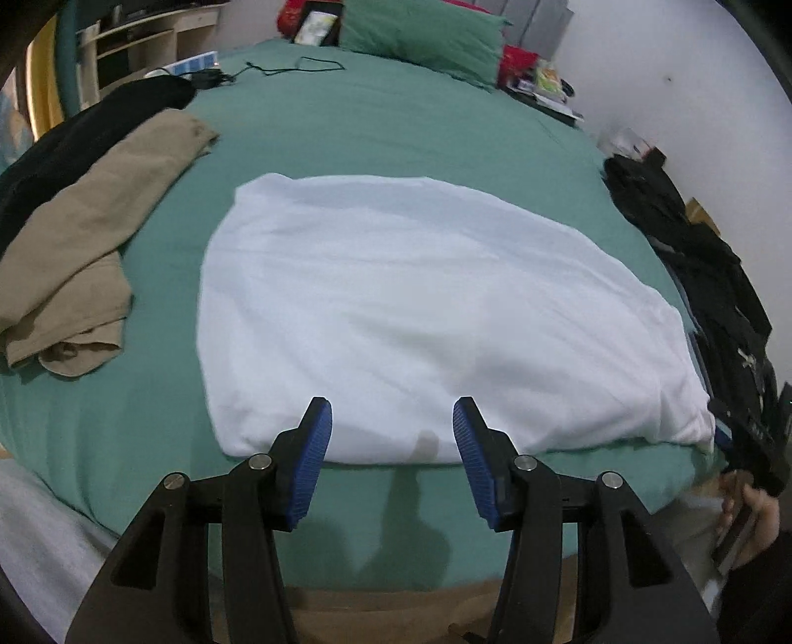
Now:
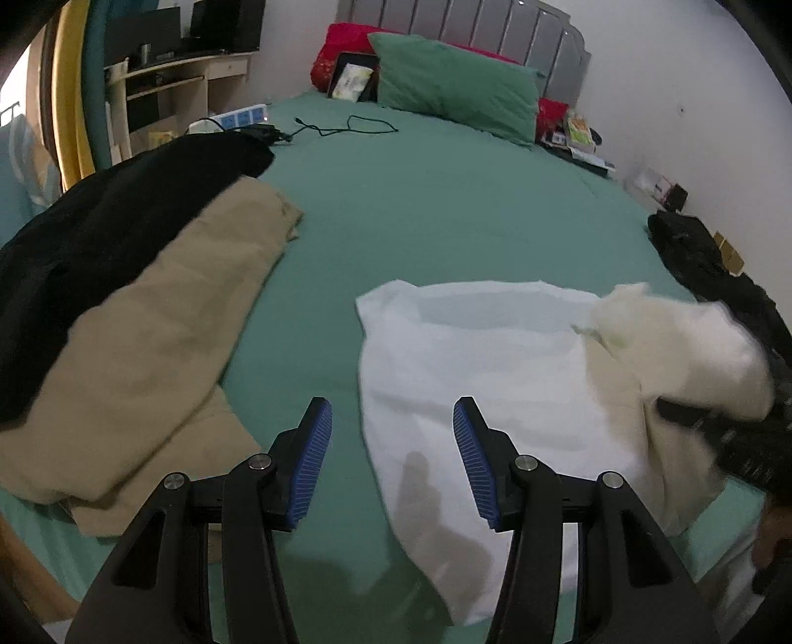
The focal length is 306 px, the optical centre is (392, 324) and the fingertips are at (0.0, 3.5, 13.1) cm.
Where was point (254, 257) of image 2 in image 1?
[165, 166]
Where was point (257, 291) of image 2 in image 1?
[163, 190]
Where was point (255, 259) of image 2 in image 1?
[166, 167]
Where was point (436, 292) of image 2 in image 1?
[310, 182]
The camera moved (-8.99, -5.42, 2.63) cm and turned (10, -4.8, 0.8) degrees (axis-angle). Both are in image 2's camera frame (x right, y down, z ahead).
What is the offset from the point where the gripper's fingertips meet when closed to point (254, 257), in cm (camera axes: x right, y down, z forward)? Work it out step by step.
In image 1: (165, 166)
Lens distortion: too large to triangulate
Depth ≈ 19.0 cm
Right of the camera ≈ -9.4 cm
Down from the camera ≈ -4.5 cm
Offset = (right, down, depth) - fingertips = (-9.4, -4.5, 19.0) - (0.0, 3.5, 13.1) = (-9.4, -8.0, 5.9) cm
Between the fingers? no
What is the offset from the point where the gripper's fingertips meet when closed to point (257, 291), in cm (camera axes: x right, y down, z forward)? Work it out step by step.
In image 1: (163, 190)
Lens distortion: too large to triangulate
Depth ≈ 19.1 cm
Right of the camera ≈ -9.1 cm
Down from the camera ≈ -2.2 cm
Offset = (right, down, depth) - fingertips = (-9.1, -2.2, 19.1) - (0.0, 3.5, 13.1) = (-9.1, -5.7, 6.0) cm
Between the fingers? no
